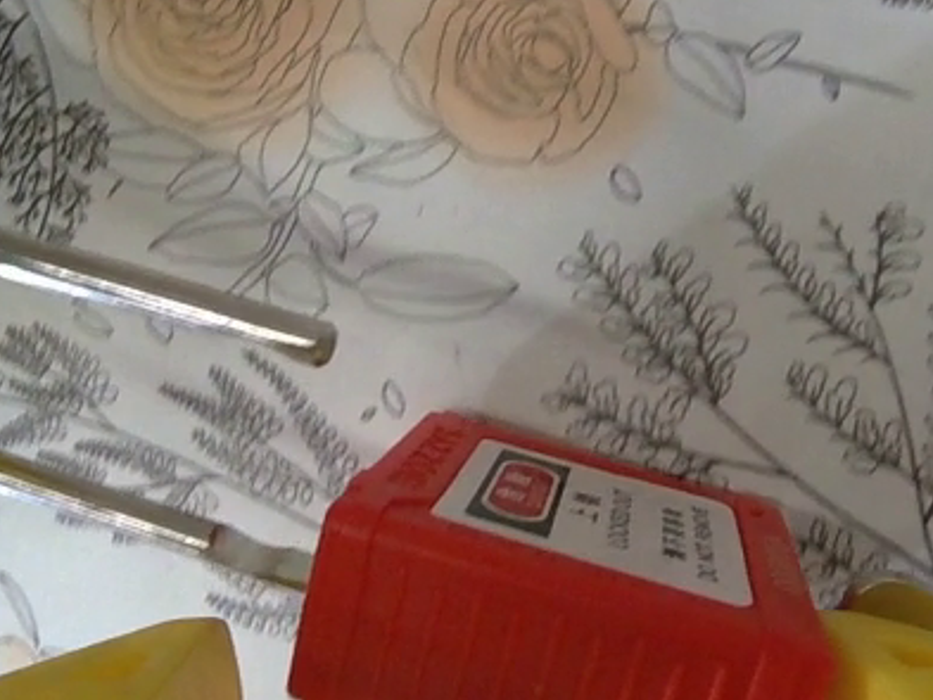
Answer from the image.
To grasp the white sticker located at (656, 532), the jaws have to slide right.
